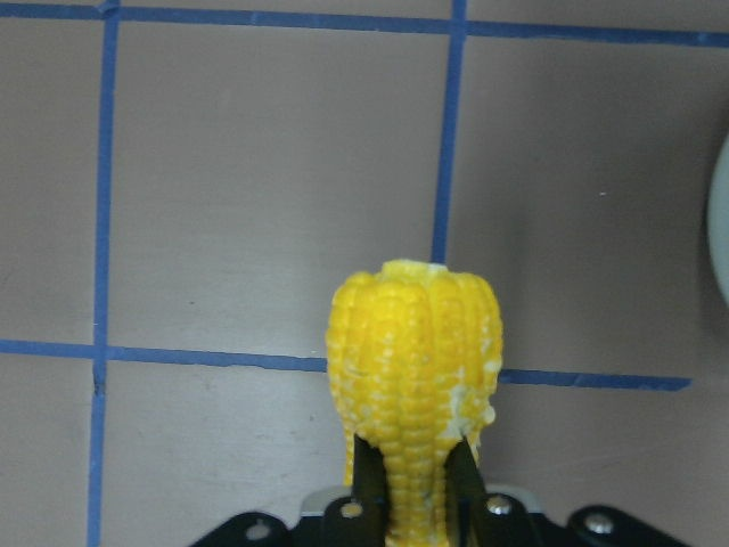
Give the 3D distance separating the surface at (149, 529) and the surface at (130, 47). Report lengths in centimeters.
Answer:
about 35.8 centimeters
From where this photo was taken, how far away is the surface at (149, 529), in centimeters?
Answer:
about 40.1 centimeters
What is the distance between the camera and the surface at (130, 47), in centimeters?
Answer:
about 37.8 centimeters
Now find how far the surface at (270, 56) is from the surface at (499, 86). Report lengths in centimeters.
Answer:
about 16.4 centimeters
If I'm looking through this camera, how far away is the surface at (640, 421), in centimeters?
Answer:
about 38.8 centimeters
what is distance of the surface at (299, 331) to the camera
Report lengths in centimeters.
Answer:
about 38.9 centimeters
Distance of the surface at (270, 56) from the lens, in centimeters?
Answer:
about 37.7 centimeters
